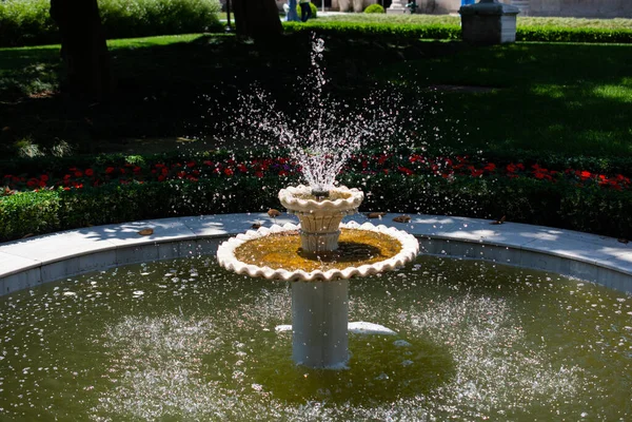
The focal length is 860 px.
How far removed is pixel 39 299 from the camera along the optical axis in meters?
7.82

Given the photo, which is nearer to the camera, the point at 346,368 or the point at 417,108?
the point at 346,368

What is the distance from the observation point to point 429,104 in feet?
52.8

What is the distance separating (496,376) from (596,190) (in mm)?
3823

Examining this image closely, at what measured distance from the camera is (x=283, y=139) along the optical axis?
575 inches

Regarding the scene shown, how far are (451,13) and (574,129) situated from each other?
99.4 ft

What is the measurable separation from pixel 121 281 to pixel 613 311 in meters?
4.54

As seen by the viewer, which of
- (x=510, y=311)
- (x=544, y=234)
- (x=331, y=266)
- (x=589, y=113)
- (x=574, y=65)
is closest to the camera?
(x=331, y=266)

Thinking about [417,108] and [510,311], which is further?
[417,108]

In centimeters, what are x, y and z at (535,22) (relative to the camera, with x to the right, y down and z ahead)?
(761, -651, 2991)

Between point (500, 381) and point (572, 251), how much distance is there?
274 centimetres

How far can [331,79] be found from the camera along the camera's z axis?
17.8 meters

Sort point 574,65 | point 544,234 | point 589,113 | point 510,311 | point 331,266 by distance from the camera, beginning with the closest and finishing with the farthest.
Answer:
point 331,266 → point 510,311 → point 544,234 → point 589,113 → point 574,65

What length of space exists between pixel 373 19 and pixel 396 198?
26.8 metres

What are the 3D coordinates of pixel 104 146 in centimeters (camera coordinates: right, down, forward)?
(-350, -107, 1432)

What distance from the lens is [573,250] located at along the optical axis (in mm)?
8516

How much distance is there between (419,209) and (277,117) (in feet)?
20.3

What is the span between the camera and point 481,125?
14.9 meters

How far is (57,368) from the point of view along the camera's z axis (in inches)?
253

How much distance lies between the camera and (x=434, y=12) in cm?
4384

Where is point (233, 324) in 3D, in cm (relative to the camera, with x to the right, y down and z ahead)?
(-70, 96, 729)

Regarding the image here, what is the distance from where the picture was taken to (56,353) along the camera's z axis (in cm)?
669
